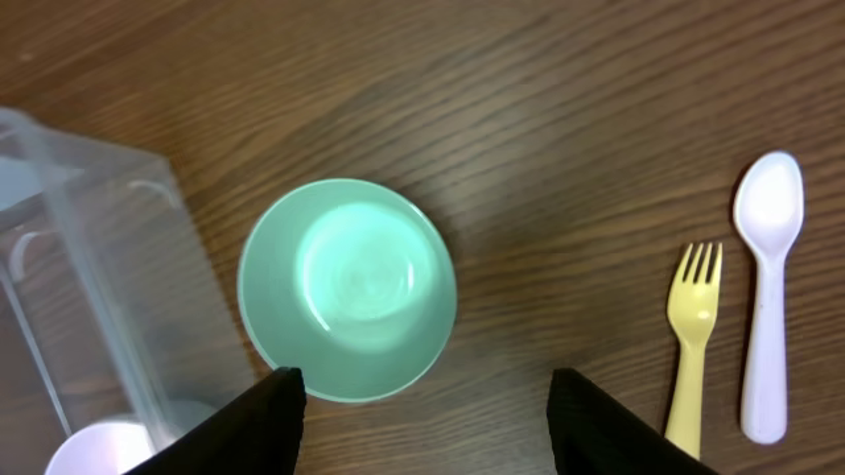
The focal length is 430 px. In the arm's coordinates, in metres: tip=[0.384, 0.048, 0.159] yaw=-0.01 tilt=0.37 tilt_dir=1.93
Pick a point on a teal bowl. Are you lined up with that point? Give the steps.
Teal bowl: pixel (347, 290)
Where the gripper would land: (457, 268)
Gap right in the picture ≈ -0.070 m
Gap up in the picture ≈ -0.017 m
Picture right, in the arm's axes = (cos(yaw), sin(yaw)) = (cos(-0.01), sin(-0.01)) = (1.000, -0.010)
Picture up, in the arm's axes = (-sin(yaw), cos(yaw)) = (0.010, 1.000)
Move = gap right · picture right + gap up · picture up = -0.070 · (1.000, -0.010) + (-0.017) · (0.010, 1.000) = (-0.070, -0.016) m
New position = tip + move = (0.384, 0.048) + (-0.070, -0.016) = (0.314, 0.032) m
Distance to move = √((-0.070)² + (-0.016)²) = 0.072 m
Lined up (within 0.02 m)? 0.072 ≥ 0.02, so no
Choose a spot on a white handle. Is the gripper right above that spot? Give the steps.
White handle: pixel (763, 387)
Where the gripper would land: (457, 268)
Gap right in the picture ≈ 0.170 m
Gap up in the picture ≈ -0.058 m
Picture right, in the arm's axes = (cos(yaw), sin(yaw)) = (cos(-0.01), sin(-0.01)) = (1.000, -0.010)
Picture up, in the arm's axes = (-sin(yaw), cos(yaw)) = (0.010, 1.000)
Move = gap right · picture right + gap up · picture up = 0.170 · (1.000, -0.010) + (-0.058) · (0.010, 1.000) = (0.169, -0.060) m
New position = tip + move = (0.384, 0.048) + (0.169, -0.060) = (0.553, -0.012) m
Distance to move = √(0.169² + (-0.060)²) = 0.179 m
Lined up (within 0.02 m)? 0.179 ≥ 0.02, so no
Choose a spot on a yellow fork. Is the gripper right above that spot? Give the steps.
Yellow fork: pixel (693, 294)
Where the gripper would land: (457, 268)
Gap right in the picture ≈ 0.132 m
Gap up in the picture ≈ -0.009 m
Picture right, in the arm's axes = (cos(yaw), sin(yaw)) = (cos(-0.01), sin(-0.01)) = (1.000, -0.010)
Picture up, in the arm's axes = (-sin(yaw), cos(yaw)) = (0.010, 1.000)
Move = gap right · picture right + gap up · picture up = 0.132 · (1.000, -0.010) + (-0.009) · (0.010, 1.000) = (0.132, -0.010) m
New position = tip + move = (0.384, 0.048) + (0.132, -0.010) = (0.516, 0.038) m
Distance to move = √(0.132² + (-0.010)²) = 0.132 m
Lined up (within 0.02 m)? 0.132 ≥ 0.02, so no
